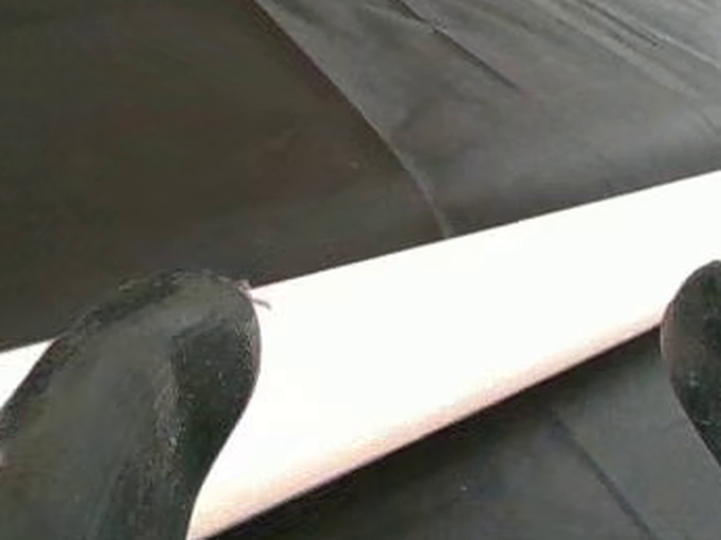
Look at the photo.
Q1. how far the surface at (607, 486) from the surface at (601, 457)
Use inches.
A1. 0.4 in.

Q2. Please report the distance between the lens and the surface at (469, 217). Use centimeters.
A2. 28.8 cm.

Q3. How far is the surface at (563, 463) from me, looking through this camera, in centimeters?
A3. 23.9 cm.

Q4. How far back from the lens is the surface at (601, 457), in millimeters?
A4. 244 mm.

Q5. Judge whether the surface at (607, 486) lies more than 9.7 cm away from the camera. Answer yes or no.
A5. Yes.

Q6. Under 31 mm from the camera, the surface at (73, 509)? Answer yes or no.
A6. No.

